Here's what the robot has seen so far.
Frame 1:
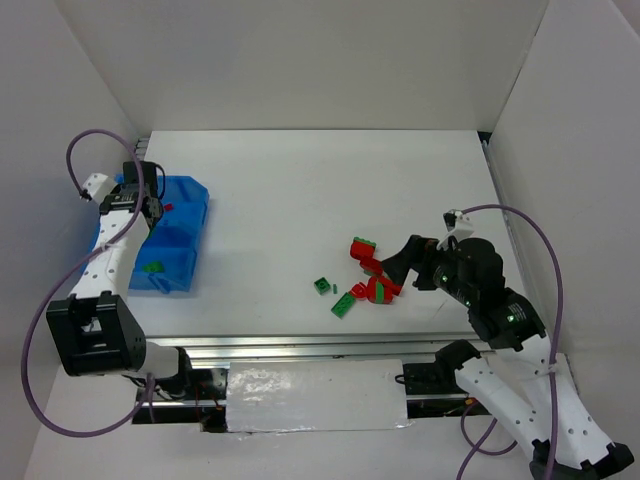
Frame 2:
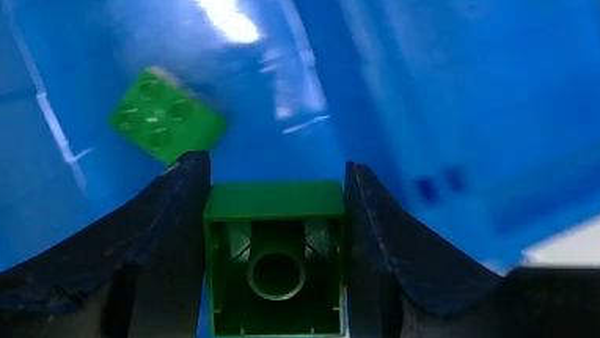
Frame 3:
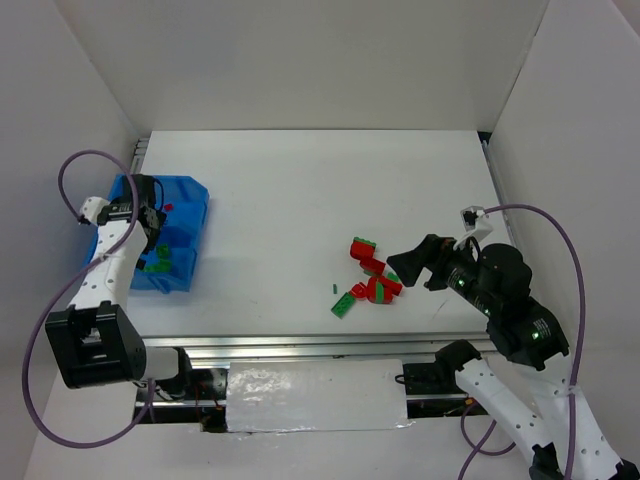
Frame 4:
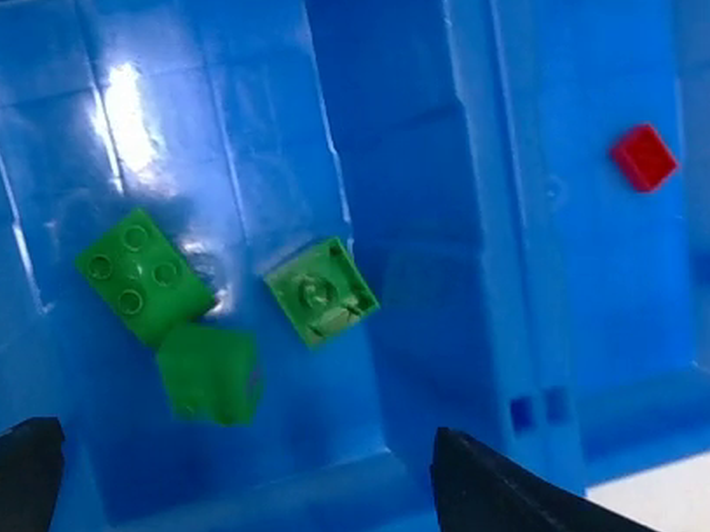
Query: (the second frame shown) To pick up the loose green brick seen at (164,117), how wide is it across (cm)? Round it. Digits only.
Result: 4
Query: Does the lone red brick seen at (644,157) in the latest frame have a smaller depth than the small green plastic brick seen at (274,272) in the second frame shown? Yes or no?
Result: No
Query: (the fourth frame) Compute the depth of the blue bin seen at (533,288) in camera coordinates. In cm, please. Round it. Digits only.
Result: 18
